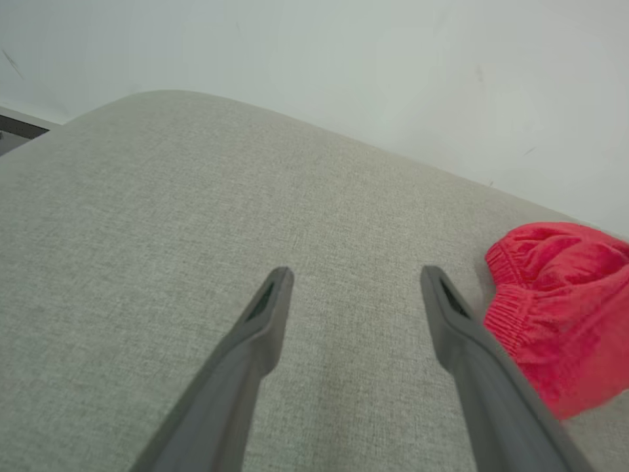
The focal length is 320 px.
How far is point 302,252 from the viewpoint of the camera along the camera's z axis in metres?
0.21

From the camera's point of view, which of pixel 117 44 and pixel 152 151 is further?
pixel 117 44

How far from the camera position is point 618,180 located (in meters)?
0.56

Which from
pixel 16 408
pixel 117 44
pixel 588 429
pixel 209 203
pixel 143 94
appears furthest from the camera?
pixel 117 44

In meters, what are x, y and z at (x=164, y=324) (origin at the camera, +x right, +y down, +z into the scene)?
(-0.070, 0.041, 0.159)

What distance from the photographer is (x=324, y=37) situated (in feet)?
1.74

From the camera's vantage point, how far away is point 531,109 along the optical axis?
0.52m

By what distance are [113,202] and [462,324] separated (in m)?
0.22

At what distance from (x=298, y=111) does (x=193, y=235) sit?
0.48 meters

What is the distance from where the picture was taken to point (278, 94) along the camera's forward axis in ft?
2.00

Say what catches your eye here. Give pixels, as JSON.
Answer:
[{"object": "gathered elastic waistband", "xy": [513, 308]}]

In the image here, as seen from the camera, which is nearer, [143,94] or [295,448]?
[295,448]

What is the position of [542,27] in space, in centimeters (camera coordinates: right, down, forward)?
(35.0, -32.3, 44.4)

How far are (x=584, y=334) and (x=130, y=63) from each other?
31.25 inches

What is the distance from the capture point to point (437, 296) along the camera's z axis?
0.08 metres

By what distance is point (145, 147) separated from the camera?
0.27m

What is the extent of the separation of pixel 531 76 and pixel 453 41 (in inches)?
5.71

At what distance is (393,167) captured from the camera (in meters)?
0.34
